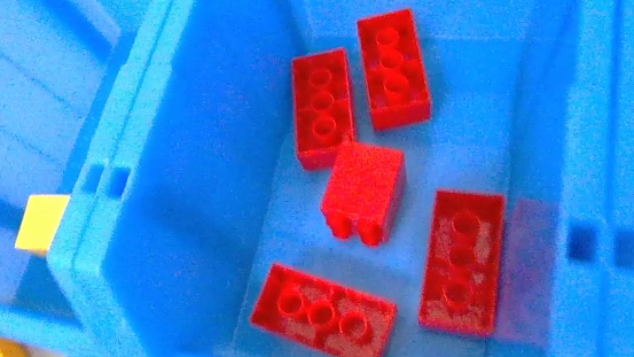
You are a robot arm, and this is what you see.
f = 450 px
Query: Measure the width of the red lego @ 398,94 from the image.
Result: It measures about 3 cm.
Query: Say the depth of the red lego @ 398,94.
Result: The camera is 24 cm from the red lego @ 398,94.
